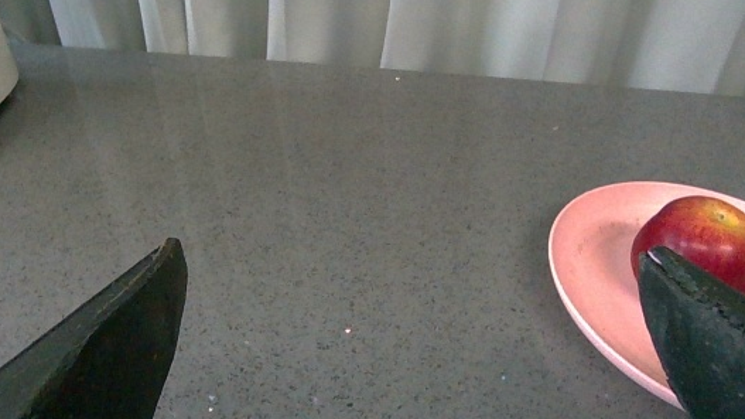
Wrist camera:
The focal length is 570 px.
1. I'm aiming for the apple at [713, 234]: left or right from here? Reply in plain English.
Relative to my fingers, the apple at [713, 234] is on my right.
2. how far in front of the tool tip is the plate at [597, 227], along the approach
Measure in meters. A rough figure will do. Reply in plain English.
The along-axis distance from the fingertips to the plate at [597, 227] works out to 0.29 m.
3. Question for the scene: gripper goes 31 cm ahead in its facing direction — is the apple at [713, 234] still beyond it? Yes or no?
No
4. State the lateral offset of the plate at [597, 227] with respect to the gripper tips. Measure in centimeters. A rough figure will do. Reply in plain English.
Lining my fingers up with the plate at [597, 227] takes a sideways move of 19 cm right.
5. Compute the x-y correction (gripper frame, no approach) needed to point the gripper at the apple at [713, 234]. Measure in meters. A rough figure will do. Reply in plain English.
Aligning the claw with the apple at [713, 234] in the gripper's own frame takes 0.23 m right and 0.16 m down.
